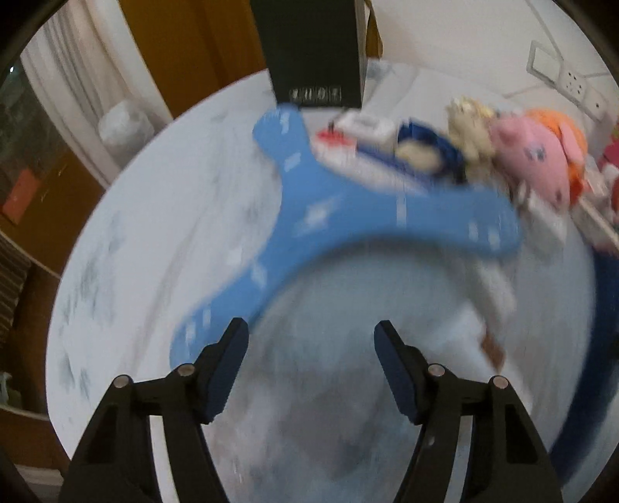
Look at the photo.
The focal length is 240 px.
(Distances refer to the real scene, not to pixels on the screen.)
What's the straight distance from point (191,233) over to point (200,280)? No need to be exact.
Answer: 5 cm
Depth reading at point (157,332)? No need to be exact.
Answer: 15 cm
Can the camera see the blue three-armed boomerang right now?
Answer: Yes
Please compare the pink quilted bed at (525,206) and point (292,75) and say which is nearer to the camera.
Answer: This image doesn't seem to have a pink quilted bed in it.
